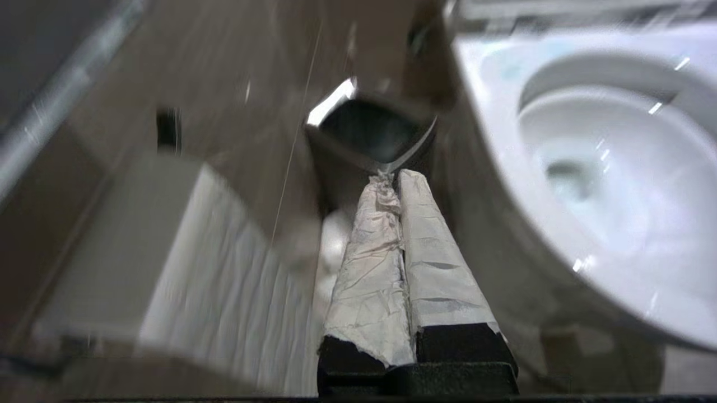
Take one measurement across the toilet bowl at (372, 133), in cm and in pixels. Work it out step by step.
Physical size ≈ 22.7 cm
Edge pixels: (314, 161), (423, 110)
Size in pixels = √((423 - 314)² + (161 - 110)²) = 120 px
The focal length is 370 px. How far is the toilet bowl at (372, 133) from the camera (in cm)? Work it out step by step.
Depth = focal length × physical size / size in pixels = 370 × 22.7 / 120 = 70.0 cm
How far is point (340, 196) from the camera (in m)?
0.77
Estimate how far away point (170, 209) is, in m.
0.20
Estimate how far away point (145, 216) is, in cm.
18.9
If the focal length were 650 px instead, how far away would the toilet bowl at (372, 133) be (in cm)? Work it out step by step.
Depth = focal length × physical size / size in pixels = 650 × 22.7 / 120 = 123.0 cm
